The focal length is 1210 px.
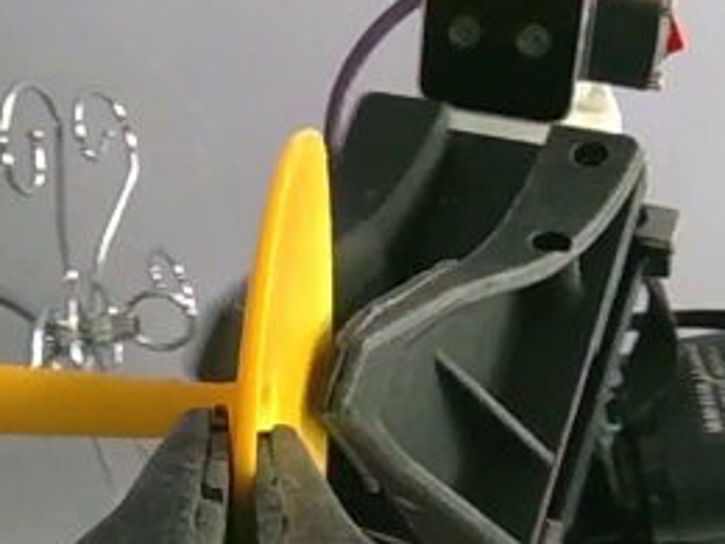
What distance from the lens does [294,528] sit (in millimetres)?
101

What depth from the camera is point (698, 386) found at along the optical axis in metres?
0.333

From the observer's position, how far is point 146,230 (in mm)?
829

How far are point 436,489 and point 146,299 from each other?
641mm

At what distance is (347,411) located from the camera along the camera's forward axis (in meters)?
0.196

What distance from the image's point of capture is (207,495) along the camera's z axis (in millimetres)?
111

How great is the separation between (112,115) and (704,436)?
0.562 metres

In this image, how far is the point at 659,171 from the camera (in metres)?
0.761

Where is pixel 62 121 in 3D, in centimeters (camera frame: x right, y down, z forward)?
(-20.4, -10.2, 80.5)

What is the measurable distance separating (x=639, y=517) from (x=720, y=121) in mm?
460

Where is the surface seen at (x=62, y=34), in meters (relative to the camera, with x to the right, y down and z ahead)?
(-0.199, -0.157, 0.786)

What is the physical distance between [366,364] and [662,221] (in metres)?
0.114

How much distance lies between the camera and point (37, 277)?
2.765 ft

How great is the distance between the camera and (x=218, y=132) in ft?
2.636

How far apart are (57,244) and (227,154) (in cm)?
13.7

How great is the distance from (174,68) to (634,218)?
0.568m

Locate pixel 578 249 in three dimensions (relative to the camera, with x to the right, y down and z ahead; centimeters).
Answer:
(4.3, -0.4, 25.1)

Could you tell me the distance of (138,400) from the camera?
0.157m
